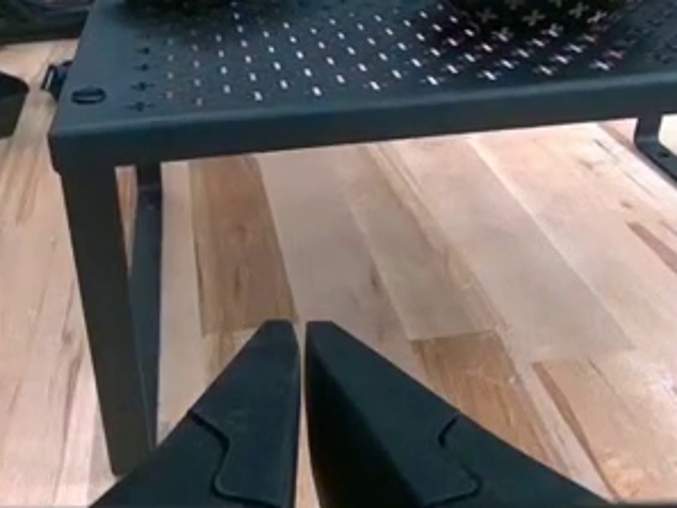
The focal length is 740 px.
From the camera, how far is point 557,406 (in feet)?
0.98

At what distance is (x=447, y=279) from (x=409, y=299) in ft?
0.08

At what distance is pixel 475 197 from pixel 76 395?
9.68 inches

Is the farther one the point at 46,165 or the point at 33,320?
the point at 46,165

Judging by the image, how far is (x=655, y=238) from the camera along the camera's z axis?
15.66 inches

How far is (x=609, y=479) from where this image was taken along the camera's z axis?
272 mm

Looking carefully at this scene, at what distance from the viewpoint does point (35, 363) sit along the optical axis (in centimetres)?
31.2

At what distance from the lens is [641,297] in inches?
14.04

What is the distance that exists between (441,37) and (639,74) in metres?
0.06

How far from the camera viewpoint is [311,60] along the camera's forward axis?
224 mm

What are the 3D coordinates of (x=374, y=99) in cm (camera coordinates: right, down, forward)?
(0.9, -4.2, 20.0)

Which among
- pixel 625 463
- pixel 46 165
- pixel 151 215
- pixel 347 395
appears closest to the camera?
pixel 347 395

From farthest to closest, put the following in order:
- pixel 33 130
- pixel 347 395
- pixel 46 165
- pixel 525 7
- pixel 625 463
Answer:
pixel 33 130 > pixel 46 165 > pixel 625 463 > pixel 525 7 > pixel 347 395

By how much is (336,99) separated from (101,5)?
13.5 cm

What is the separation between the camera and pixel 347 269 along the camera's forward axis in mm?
373

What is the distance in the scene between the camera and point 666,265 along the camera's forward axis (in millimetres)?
379

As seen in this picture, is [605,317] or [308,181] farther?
[308,181]

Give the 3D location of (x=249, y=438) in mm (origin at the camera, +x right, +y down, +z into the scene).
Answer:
(-8, 17, 70)

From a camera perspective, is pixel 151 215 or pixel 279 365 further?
pixel 151 215

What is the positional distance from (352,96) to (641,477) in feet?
0.56

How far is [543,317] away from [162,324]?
0.558 feet

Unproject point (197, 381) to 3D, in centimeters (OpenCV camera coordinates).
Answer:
(-5.9, 5.3, 30.7)

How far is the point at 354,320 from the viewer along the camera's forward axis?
341 mm
